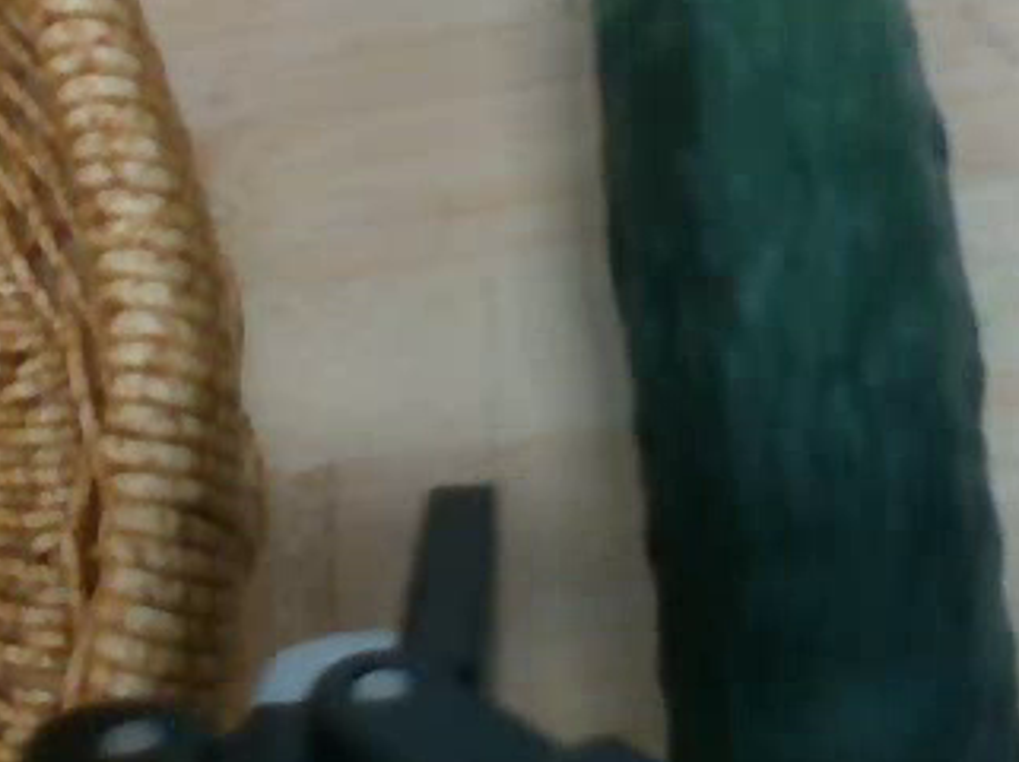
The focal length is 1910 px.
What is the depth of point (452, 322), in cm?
24.0
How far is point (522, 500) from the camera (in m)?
0.233
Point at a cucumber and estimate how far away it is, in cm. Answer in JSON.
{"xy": [839, 668], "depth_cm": 18.7}
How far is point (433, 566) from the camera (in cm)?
16.2
